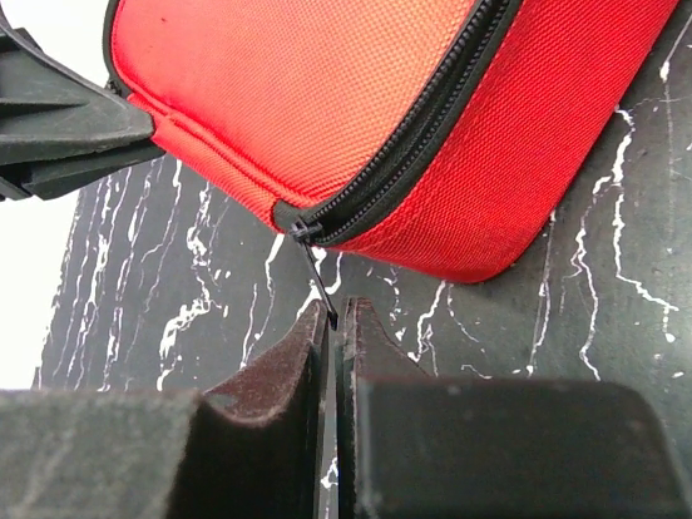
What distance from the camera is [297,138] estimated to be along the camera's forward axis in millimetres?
158

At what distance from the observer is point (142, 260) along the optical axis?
0.406 m

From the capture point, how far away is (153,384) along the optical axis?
0.358 m

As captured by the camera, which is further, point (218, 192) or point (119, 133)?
point (218, 192)

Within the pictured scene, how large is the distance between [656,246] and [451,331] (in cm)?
8.3

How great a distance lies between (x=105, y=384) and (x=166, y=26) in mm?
294

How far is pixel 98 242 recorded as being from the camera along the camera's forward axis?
47.4 cm

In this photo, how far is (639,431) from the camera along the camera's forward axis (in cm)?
3.2

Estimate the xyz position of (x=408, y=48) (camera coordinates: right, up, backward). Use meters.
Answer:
(0.017, 0.059, -0.135)

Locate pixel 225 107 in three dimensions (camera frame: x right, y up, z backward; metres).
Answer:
(-0.046, 0.058, -0.188)

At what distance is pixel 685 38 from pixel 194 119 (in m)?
0.189

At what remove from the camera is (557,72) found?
143 mm

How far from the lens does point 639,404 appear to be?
3.3 centimetres

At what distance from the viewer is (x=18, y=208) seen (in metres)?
0.521

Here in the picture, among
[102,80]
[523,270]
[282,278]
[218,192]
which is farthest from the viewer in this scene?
[102,80]

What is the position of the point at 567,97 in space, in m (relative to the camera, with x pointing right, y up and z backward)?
(0.069, 0.051, -0.150)

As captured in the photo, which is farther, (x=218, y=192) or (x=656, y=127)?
(x=218, y=192)

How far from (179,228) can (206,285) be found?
64 mm

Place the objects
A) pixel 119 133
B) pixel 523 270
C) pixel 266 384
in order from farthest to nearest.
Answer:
pixel 119 133 > pixel 523 270 > pixel 266 384

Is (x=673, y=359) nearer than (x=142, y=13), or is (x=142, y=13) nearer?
(x=673, y=359)

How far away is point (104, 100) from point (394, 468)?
261 millimetres

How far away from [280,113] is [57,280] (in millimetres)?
464

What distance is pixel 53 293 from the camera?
20.76 inches
